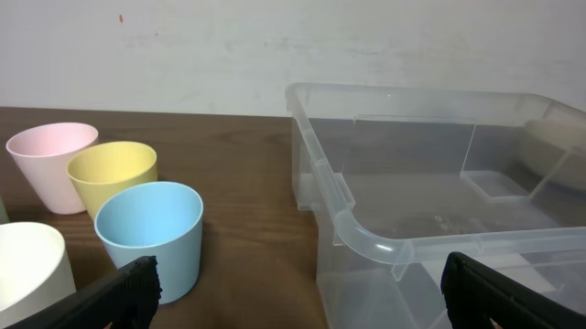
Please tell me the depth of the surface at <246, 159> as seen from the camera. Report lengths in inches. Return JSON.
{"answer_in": 18.3}
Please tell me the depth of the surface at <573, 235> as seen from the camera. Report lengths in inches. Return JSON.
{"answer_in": 7.2}
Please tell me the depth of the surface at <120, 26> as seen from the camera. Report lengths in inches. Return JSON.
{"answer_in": 19.6}
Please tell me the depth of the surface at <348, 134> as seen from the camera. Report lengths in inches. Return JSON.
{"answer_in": 16.5}
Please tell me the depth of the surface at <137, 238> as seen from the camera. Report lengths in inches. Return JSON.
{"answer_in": 10.3}
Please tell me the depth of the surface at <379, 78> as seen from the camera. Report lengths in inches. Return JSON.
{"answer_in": 23.2}
